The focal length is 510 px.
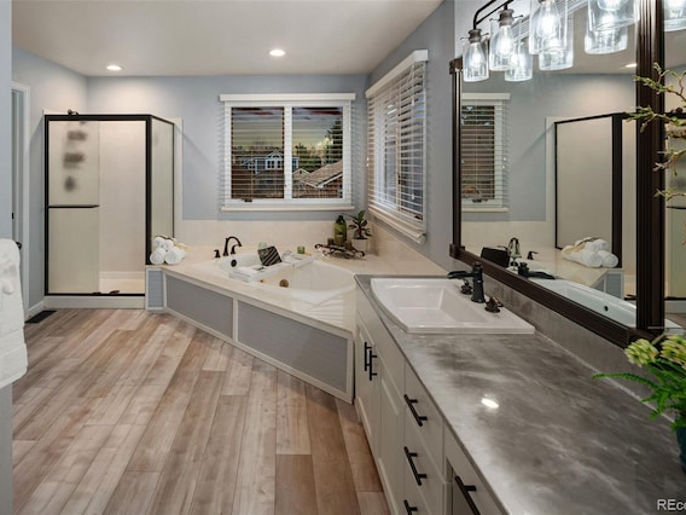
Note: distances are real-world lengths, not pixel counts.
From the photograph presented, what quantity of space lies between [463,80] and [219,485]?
2.32 m

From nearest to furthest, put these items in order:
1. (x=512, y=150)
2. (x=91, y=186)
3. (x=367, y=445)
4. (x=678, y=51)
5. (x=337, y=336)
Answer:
(x=678, y=51)
(x=512, y=150)
(x=367, y=445)
(x=337, y=336)
(x=91, y=186)

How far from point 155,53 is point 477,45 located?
3.53 metres

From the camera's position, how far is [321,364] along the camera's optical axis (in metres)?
3.29

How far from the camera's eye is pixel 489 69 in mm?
2313

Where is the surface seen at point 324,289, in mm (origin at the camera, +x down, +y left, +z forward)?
(305, 177, 4889)

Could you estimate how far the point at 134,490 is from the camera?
2.21 m

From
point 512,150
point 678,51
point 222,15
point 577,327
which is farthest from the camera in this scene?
point 222,15

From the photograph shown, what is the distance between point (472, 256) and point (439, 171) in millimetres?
799

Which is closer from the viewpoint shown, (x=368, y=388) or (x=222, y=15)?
(x=368, y=388)

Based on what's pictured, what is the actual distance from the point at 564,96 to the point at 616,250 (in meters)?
0.57

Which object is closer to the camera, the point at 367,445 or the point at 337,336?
the point at 367,445

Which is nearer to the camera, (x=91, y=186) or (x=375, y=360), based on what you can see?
(x=375, y=360)

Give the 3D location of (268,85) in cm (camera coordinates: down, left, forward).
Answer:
(-194, 83, 578)

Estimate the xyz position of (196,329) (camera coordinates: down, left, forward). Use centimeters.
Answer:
(65, 133, 468)

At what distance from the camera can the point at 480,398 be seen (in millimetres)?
1270

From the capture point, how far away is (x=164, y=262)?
5178 millimetres

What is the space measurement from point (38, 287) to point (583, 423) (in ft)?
17.4

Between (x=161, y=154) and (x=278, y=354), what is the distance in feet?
9.49

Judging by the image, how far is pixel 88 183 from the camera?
516 cm

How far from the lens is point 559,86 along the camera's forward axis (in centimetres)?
171

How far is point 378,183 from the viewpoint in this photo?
5.11 m

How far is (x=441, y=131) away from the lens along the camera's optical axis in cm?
318
